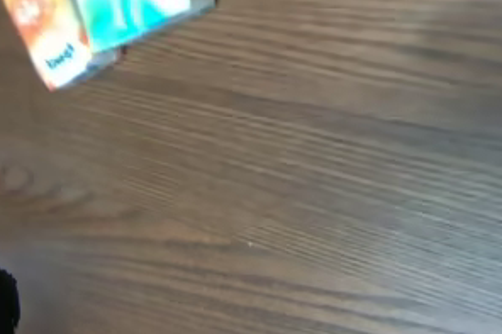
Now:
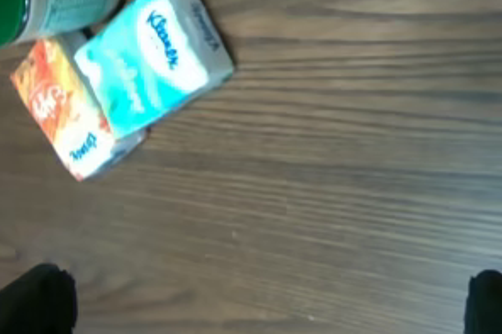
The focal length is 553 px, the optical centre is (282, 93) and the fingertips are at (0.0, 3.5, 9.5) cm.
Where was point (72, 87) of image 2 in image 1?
out of view
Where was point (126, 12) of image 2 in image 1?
out of view
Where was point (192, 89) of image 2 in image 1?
[174, 12]
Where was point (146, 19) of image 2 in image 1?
out of view
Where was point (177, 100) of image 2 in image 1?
[157, 22]
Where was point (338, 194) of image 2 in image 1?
[292, 129]
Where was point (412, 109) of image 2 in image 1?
[373, 58]
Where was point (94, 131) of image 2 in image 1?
[72, 42]
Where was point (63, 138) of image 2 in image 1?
[41, 45]
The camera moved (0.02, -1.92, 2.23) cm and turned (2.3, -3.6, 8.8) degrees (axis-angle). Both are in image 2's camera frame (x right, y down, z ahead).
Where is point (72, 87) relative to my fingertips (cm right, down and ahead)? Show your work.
Match in image 1: out of view, so can't triangulate
Depth by eye ~ 28.8 cm
Right of the camera = (x - centre x) * depth / focal length = (72 - 282) * 28.8 / 553 = -10.9 cm
Down from the camera = (y - centre y) * depth / focal length = (87 - 93) * 28.8 / 553 = -0.3 cm
Offset = (right, down, depth) - fingertips = (-10.9, -0.3, 28.8) - (0.0, 3.5, 9.5) = (-10.9, -3.8, 19.3) cm
Between the fingers? no
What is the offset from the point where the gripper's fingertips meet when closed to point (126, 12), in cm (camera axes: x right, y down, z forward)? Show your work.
Match in image 1: out of view, so can't triangulate
Depth by eye ~ 25.5 cm
Right of the camera = (x - centre x) * depth / focal length = (126 - 282) * 25.5 / 553 = -7.2 cm
Down from the camera = (y - centre y) * depth / focal length = (12 - 93) * 25.5 / 553 = -3.7 cm
Offset = (right, down, depth) - fingertips = (-7.2, -3.7, 25.5) - (0.0, 3.5, 9.5) = (-7.2, -7.2, 16.0) cm
Between the fingers? no
